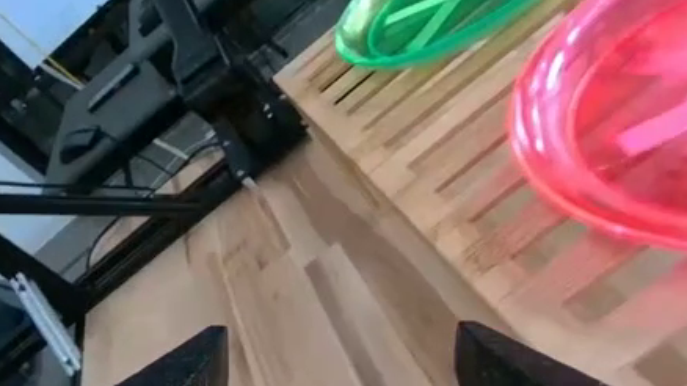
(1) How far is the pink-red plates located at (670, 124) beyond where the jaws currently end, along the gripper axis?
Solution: 7.2 cm
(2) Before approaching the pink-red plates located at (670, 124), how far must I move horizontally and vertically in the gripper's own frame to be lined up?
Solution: right 11.1 cm, up 3.9 cm
